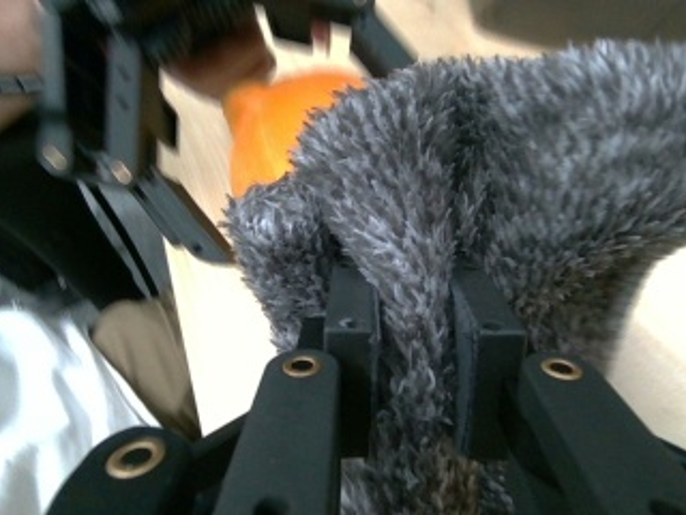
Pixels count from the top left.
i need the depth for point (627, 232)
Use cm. 7.7
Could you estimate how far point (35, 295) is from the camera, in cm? 136.3
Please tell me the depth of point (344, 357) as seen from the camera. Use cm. 7.1
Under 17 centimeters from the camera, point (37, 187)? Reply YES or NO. NO.
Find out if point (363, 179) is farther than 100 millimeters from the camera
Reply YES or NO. NO.
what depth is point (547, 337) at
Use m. 0.091
